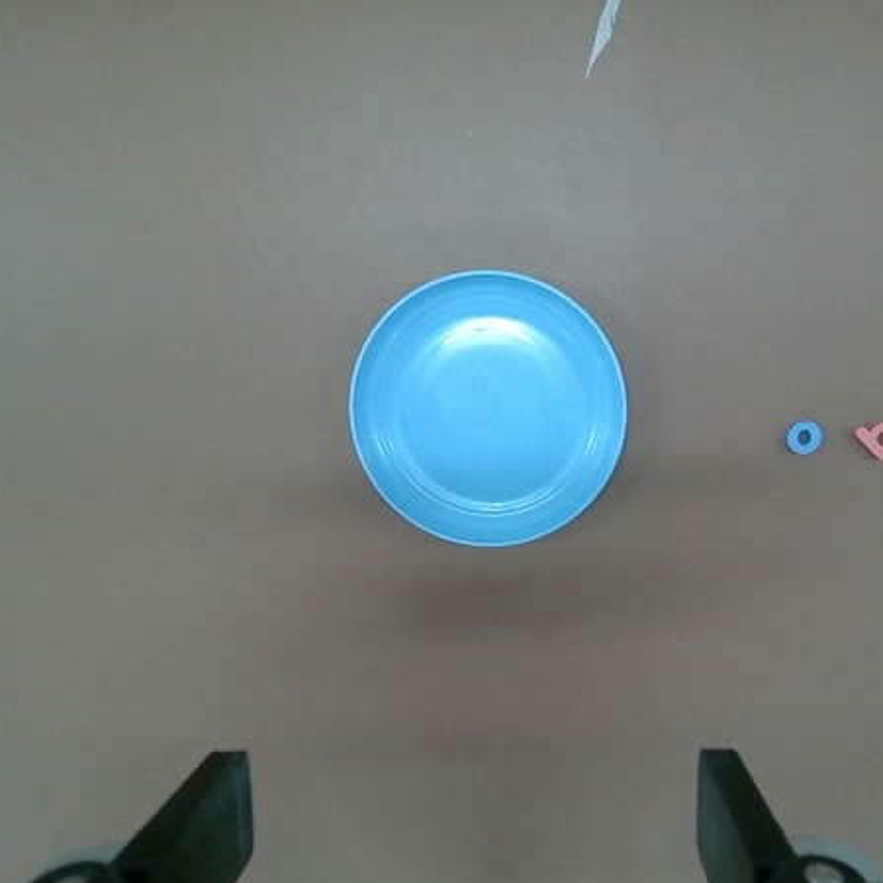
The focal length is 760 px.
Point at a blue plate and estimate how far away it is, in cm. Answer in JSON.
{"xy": [486, 396], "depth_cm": 55.7}
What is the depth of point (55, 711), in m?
0.615
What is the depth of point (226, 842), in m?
0.138
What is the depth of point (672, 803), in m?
0.627
